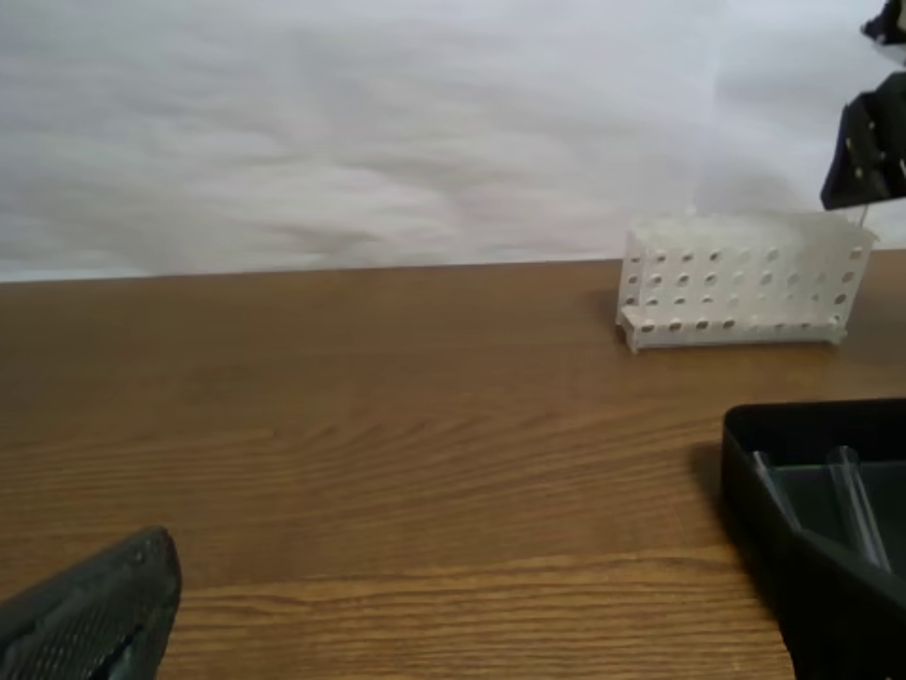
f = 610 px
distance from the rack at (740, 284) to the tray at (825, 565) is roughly 16.8 in
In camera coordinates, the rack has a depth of 18.6 in.
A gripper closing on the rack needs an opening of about 4.0 in.
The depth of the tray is 3.3 in.
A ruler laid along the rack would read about 7.5 in.
